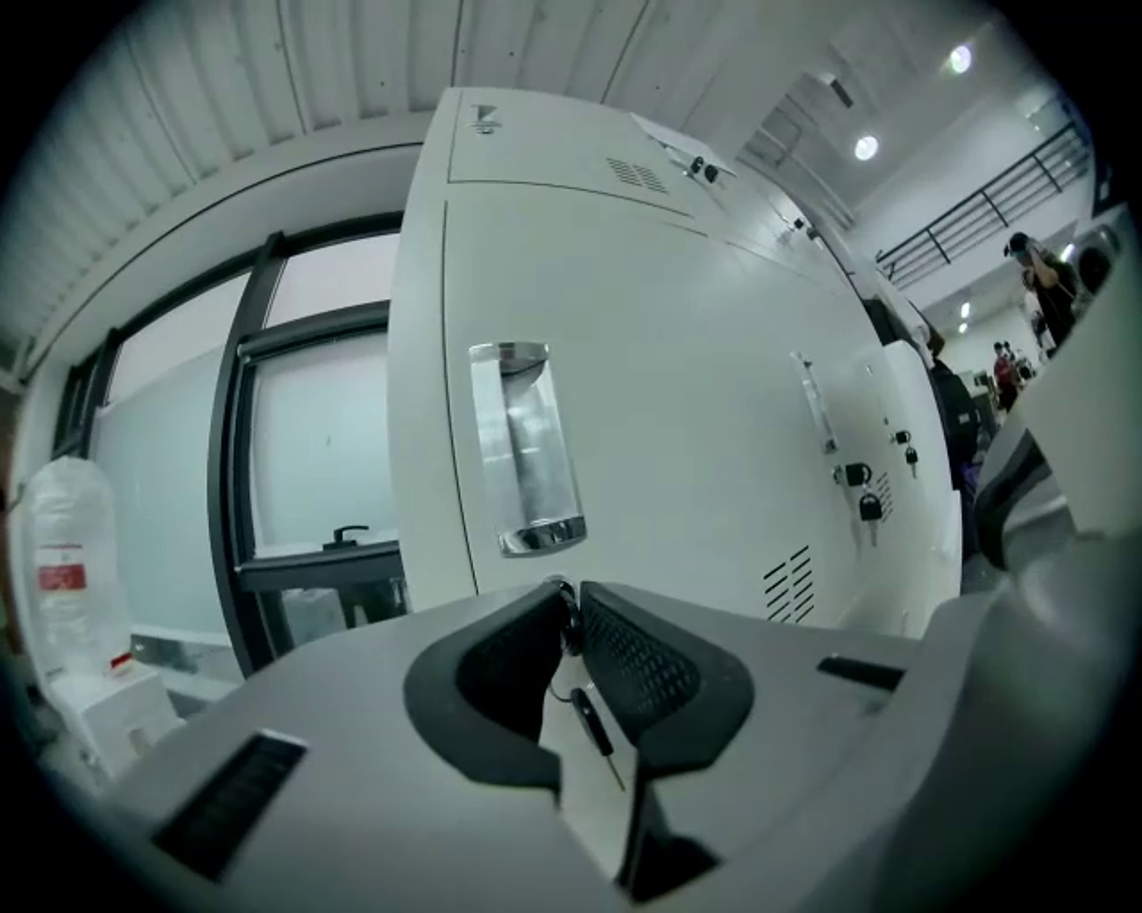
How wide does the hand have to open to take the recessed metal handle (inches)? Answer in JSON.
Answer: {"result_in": 1.7}
